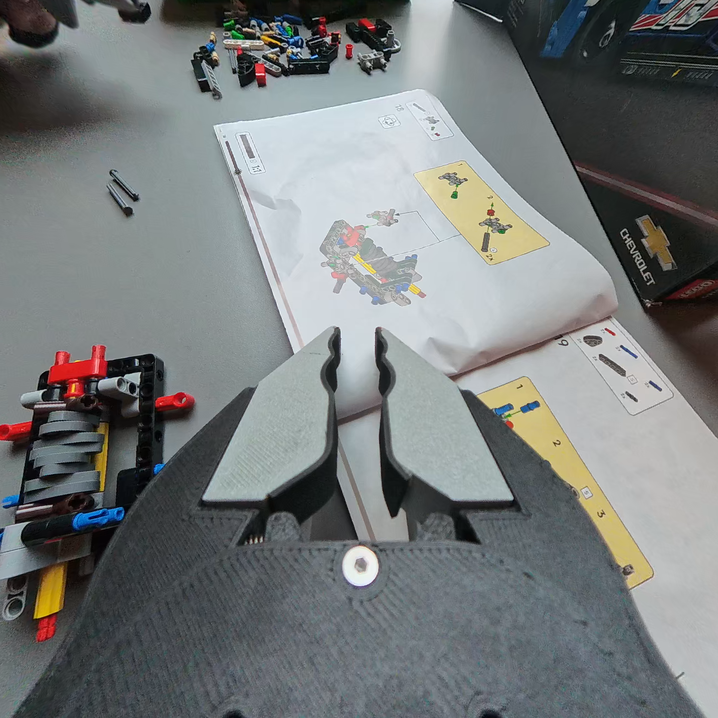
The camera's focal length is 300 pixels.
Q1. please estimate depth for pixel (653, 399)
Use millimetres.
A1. Close to 166 millimetres.

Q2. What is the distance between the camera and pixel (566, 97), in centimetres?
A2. Pixel (566, 97) sits about 25.5 centimetres away.

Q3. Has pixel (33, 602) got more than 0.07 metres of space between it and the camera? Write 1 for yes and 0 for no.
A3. 1

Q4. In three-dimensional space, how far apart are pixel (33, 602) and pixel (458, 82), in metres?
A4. ~0.467 metres

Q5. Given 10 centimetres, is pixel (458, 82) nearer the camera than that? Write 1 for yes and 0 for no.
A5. 0

